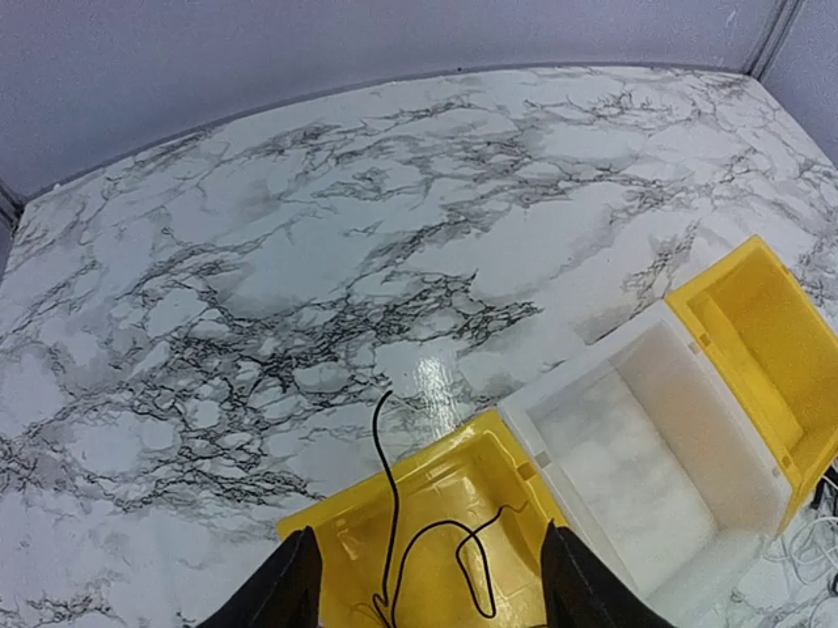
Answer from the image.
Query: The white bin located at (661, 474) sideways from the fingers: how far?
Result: right 6.2 inches
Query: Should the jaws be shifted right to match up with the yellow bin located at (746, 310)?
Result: yes
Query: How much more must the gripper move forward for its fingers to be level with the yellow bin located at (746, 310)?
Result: roughly 8.0 inches
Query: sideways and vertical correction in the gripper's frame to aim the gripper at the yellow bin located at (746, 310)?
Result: right 9.9 inches / down 0.9 inches
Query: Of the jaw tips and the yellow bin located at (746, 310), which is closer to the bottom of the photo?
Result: the jaw tips
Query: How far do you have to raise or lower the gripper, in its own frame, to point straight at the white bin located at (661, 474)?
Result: down 4.5 inches
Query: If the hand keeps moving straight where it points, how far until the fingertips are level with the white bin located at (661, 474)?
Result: roughly 5.2 inches
